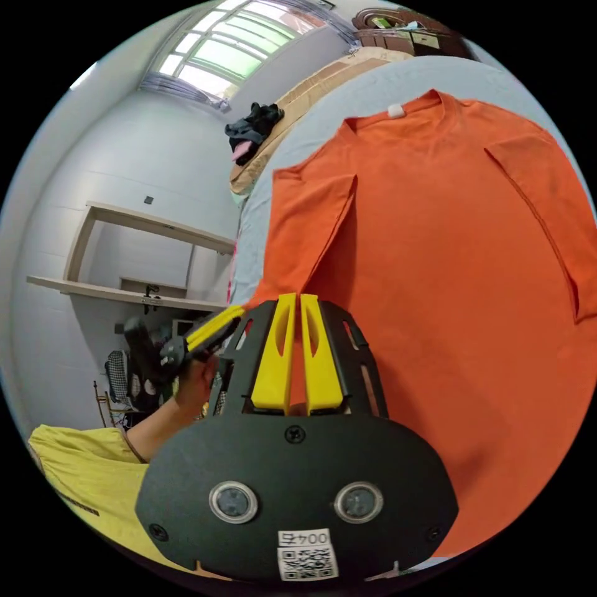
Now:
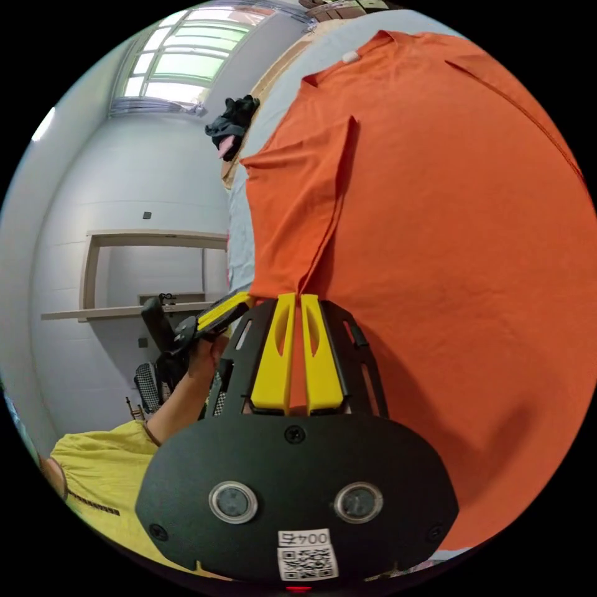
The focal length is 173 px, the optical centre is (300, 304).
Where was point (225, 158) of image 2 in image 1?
[238, 162]
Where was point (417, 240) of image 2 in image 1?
[425, 295]
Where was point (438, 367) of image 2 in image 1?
[428, 390]
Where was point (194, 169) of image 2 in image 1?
[204, 164]
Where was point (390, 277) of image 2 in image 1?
[400, 319]
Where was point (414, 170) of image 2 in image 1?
[433, 239]
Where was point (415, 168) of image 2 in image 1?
[435, 237]
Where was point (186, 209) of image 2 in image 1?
[188, 203]
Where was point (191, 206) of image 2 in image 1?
[193, 201]
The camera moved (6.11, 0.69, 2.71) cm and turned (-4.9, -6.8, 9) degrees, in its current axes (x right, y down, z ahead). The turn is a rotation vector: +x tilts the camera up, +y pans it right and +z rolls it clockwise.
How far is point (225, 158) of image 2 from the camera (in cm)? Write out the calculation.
Same point in image 1: (238, 162)
Lens distortion: too large to triangulate
Depth by eye ~ 152.2 cm
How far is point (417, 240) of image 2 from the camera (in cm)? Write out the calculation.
Same point in image 1: (425, 295)
Lens distortion: too large to triangulate
Depth by eye ~ 12.9 cm
